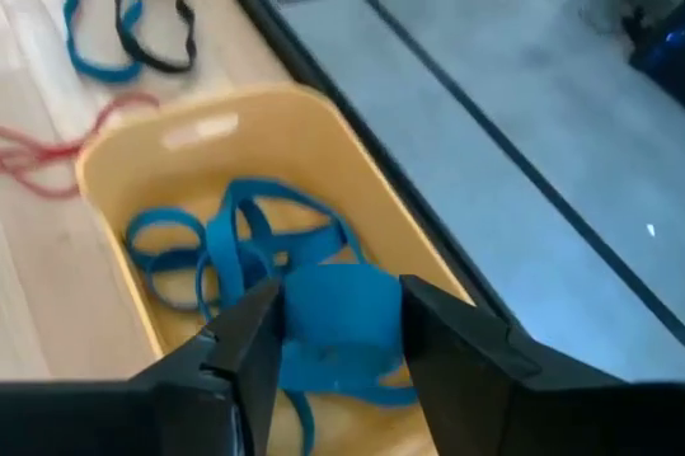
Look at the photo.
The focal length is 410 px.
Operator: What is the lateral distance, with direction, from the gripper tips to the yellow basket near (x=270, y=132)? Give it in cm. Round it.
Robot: Left 3 centimeters.
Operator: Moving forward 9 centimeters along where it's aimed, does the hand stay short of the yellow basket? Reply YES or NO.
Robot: YES.
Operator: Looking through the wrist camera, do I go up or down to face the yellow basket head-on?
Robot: Up.
